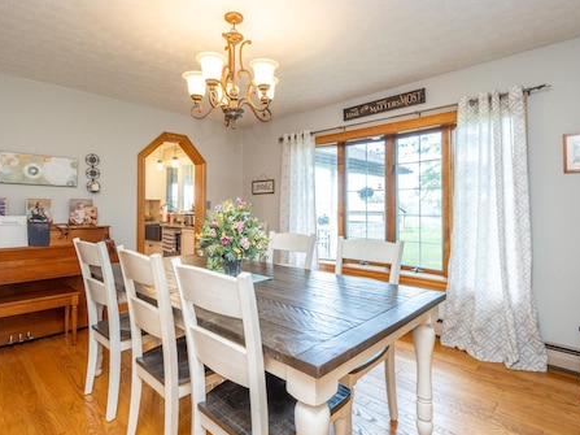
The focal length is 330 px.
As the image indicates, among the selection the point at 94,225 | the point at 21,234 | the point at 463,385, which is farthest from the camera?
the point at 94,225

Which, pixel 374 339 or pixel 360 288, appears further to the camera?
pixel 360 288

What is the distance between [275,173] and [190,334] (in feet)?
11.1

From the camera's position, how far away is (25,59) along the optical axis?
2.64 meters

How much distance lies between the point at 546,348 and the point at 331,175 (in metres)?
2.54

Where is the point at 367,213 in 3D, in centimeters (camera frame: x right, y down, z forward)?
(88, -6, 378)

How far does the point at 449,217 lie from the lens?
3.17 meters

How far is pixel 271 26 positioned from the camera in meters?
2.17

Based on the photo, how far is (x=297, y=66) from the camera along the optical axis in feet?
9.27

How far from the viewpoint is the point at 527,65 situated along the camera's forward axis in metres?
2.62

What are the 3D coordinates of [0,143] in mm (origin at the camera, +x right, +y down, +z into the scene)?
(-2662, -687, 2975)

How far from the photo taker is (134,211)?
152 inches

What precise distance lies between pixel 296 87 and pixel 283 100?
439mm

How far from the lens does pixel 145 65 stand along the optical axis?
277cm

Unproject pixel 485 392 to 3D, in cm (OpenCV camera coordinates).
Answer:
(130, 116, 229)

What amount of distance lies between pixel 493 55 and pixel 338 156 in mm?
1796

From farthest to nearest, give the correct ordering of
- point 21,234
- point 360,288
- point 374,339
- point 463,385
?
1. point 21,234
2. point 463,385
3. point 360,288
4. point 374,339

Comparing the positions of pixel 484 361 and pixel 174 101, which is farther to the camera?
pixel 174 101

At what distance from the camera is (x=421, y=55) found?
104 inches

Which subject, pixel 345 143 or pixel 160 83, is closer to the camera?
pixel 160 83

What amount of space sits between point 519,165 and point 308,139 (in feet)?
7.17

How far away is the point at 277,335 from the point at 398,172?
9.09 ft

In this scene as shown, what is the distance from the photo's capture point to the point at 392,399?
1.95 meters
